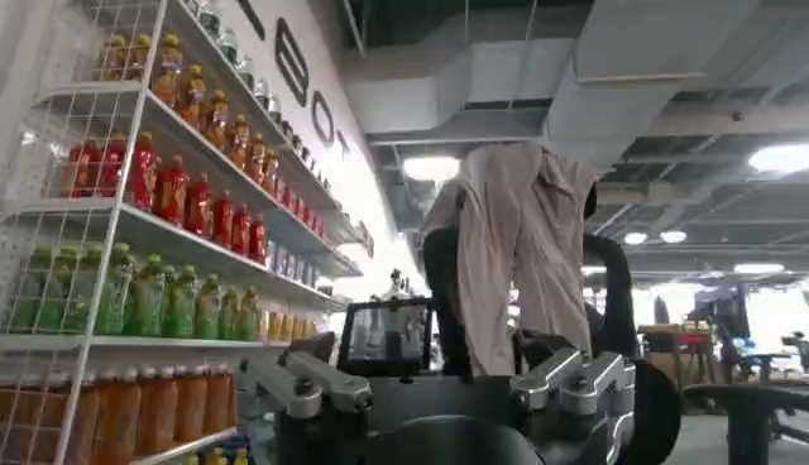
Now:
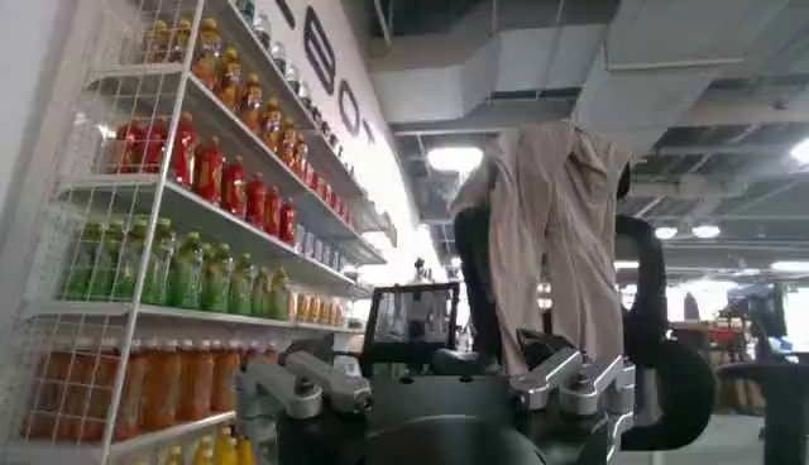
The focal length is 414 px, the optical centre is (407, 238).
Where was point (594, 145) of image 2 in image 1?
[561, 166]
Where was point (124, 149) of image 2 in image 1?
[76, 171]
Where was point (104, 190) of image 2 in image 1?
[54, 215]
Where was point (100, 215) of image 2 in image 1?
[50, 240]
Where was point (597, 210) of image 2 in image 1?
[564, 230]
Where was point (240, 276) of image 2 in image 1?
[207, 298]
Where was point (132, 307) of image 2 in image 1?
[84, 339]
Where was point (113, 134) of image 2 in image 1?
[65, 155]
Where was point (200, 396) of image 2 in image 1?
[162, 427]
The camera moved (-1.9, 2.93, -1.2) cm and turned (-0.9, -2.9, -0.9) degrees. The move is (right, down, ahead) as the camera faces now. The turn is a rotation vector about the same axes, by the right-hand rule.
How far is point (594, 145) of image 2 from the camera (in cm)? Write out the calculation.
In image 1: (561, 166)
Lens distortion: small
Without the rotation = (561, 166) rotated by (0.9, 2.9, 0.9) degrees = (587, 160)
Disparity in y = 160 - 145 = 15 px
Pixels from centre = 160 - 238 = -78 px
Depth = (focal length * move down - pixels from centre * move ahead) / disparity = (414 * 2.93 - (-78) * (-1.2)) / 15 = (1213.02 - 93.6) / 15 = 1119.42 / 15 = 74.6 cm
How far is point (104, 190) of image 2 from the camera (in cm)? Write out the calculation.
In image 1: (54, 215)
Lens distortion: small
Without the rotation = (54, 215) rotated by (0.9, 2.9, 0.9) degrees = (89, 204)
Disparity in x = 89 - 104 = -15 px
Pixels from centre = 89 - 407 = -318 px
Depth = (focal length * move right - pixels from centre * move ahead) / disparity = (414 * (-1.9) - (-318) * (-1.2)) / (-15) = (-786.6 - 381.6) / (-15) = -1168.2 / (-15) = 77.9 cm
